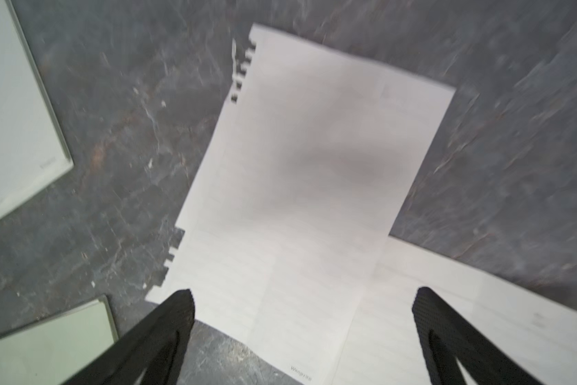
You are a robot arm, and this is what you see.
- Are the jaws nearer the thin white page at <329, 139> or the notebook at <36, 151>?
- the thin white page
